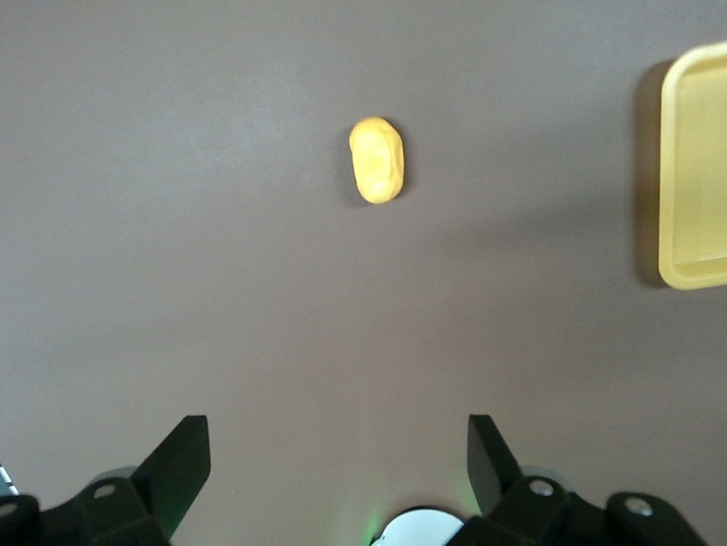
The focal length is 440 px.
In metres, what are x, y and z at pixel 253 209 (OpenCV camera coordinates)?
(-0.142, -0.085, 0.554)

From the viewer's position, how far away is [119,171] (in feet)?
1.813

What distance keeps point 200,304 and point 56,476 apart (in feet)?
1.421

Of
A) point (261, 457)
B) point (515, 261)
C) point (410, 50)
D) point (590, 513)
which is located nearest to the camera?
point (590, 513)

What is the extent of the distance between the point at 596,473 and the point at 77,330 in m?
0.780

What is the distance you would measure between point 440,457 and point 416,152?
0.432m

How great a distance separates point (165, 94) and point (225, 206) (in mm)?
145

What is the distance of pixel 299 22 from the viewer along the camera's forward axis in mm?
482

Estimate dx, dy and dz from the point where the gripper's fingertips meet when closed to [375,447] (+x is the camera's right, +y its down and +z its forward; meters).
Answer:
(0.023, 0.188, 0.484)

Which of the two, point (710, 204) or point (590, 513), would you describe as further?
point (710, 204)

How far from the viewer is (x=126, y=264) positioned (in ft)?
1.943

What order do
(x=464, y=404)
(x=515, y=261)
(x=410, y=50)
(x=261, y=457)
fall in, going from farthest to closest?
(x=261, y=457), (x=464, y=404), (x=515, y=261), (x=410, y=50)

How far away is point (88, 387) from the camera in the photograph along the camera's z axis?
0.664 metres

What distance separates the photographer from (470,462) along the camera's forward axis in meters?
0.148

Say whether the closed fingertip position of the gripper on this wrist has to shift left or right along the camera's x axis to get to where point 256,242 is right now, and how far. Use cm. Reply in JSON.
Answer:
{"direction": "left", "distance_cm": 13.2}

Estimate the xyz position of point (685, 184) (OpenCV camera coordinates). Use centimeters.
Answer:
(36.3, -10.6, 49.7)

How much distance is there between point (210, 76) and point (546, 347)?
53.4cm

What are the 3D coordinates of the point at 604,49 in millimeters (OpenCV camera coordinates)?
(253, -243, 464)

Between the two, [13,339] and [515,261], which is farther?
[13,339]

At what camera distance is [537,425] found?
614mm

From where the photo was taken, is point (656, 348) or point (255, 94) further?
point (656, 348)

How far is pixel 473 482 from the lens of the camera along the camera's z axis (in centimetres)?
14.5

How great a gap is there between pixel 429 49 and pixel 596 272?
330 millimetres

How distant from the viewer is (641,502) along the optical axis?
3.78 inches

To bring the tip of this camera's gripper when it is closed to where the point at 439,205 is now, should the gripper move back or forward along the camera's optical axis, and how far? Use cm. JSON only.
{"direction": "forward", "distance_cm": 36.9}

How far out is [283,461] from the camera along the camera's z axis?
67.3 cm

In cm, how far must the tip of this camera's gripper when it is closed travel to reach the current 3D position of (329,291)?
41.8
